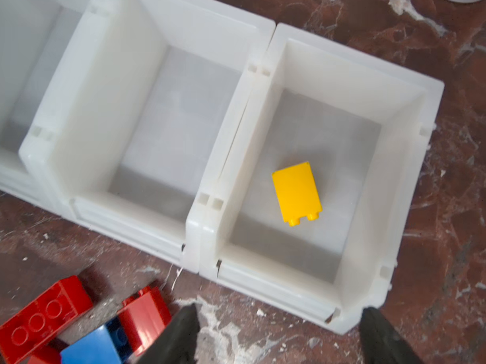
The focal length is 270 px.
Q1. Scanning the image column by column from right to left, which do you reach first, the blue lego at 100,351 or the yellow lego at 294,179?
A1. the yellow lego

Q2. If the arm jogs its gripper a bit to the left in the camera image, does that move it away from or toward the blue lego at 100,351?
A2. toward

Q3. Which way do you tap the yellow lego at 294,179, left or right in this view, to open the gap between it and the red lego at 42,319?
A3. right

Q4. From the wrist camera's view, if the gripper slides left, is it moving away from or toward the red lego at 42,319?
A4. toward

